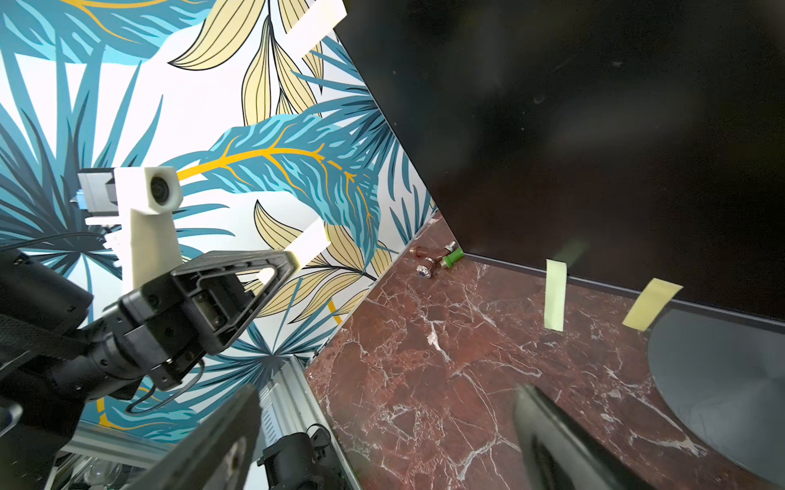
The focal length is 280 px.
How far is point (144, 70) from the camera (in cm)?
42.0
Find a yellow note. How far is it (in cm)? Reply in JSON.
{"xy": [651, 304], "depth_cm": 26.6}
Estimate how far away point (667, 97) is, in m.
0.143
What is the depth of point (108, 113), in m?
0.412
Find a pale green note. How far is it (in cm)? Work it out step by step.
Position in the image: (555, 295)
Opposite edges: (553, 329), (557, 261)
Size in pixels = √((557 - 553)² + (329 - 261)²) = 68 px
Physical size ≈ 7.1 cm
Depth = focal length × physical size / size in pixels = 280 × 7.1 / 68 = 29.2 cm
